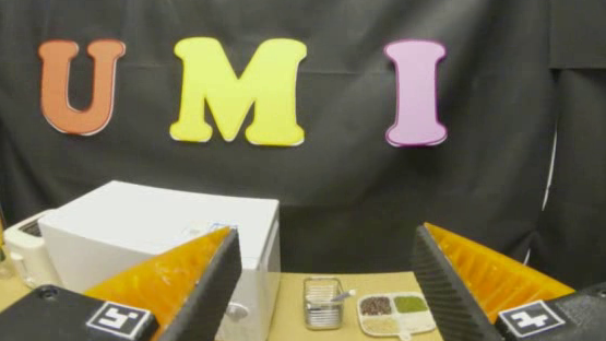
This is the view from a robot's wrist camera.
The microwave @ (161, 230) vs point (92, 102), which is nearer the lens?
Should be the microwave @ (161, 230).

Tell me the distance from the viewpoint to point (67, 246). (Unit: cm)
I'd say 52.4 cm.

Report the depth value at point (157, 331). (Unit: cm)
Its depth is about 8.2 cm.

I'd like to know the distance between the microwave @ (161, 230) and point (157, 331). (Unit: cm)
It comes to 54.5 cm.

Please report the distance between the lens and point (37, 130). (Unit: cm)
Roughly 89.2 cm.

Compute the depth of point (353, 106) in camera coordinates. (Unit: cm)
Approximately 87.6 cm.

How far from point (67, 246) is point (353, 106), in cm?
About 75.3 cm apart.

how about point (155, 67), is it farther than 200 cm from the camera
Yes or no?
No.

